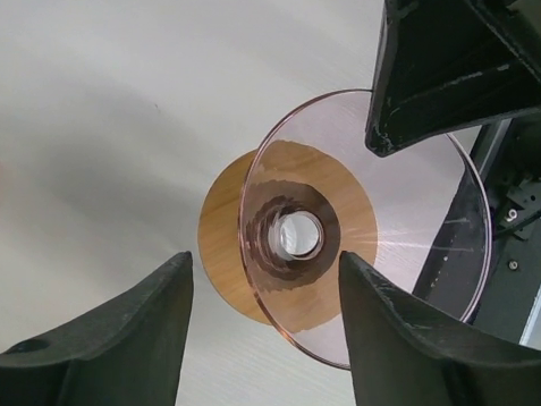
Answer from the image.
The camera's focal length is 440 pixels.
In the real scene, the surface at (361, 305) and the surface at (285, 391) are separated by 33.0 cm, point to point.
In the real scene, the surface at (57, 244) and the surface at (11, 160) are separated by 8.6 cm, point to point.
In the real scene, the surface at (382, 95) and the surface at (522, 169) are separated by 38.3 cm, point to point.
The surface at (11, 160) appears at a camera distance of 39.2 cm.
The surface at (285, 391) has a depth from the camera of 40.7 cm.
